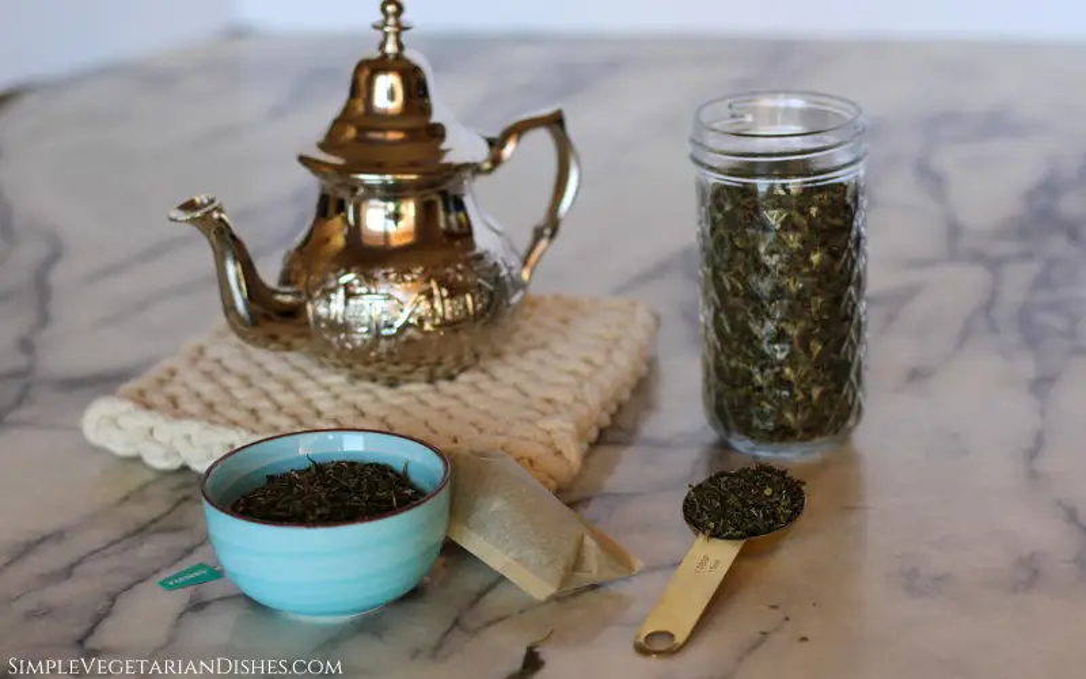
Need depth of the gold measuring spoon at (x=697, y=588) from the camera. Roughly 25.9 in.
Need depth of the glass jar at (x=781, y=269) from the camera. Roughly 28.6 in.
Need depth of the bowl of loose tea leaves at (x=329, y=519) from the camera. Roughly 25.6 in.
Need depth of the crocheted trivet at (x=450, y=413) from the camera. Roughly 30.9 in.
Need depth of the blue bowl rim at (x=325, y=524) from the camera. Roughly 24.8 in.
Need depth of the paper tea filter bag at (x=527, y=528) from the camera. Roughly 26.6 in.
